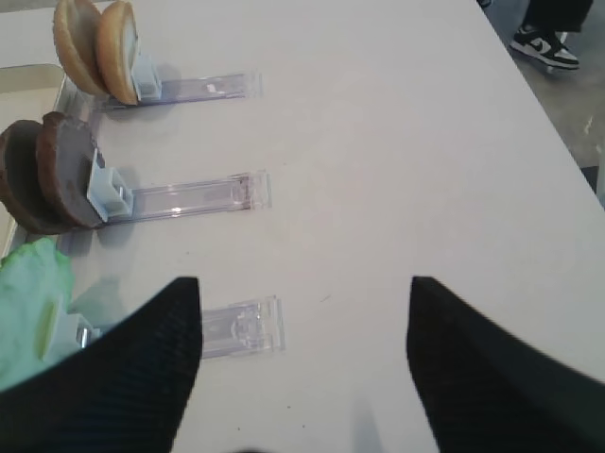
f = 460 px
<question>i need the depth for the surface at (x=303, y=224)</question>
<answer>38.5 centimeters</answer>
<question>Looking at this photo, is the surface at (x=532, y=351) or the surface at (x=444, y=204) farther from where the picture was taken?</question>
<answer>The surface at (x=444, y=204)</answer>
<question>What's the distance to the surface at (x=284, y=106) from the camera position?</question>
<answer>47.4 centimeters</answer>
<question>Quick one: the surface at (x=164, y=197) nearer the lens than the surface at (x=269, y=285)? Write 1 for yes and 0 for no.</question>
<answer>0</answer>
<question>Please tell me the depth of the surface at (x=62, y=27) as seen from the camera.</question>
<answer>39.7 centimeters</answer>
